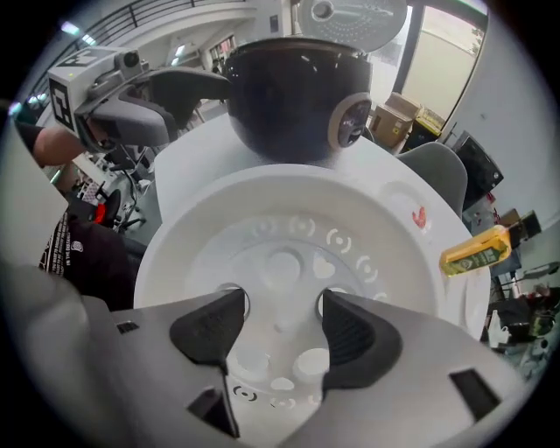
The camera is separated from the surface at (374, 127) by 1.62 m.
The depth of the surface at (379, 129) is 1.57 m.
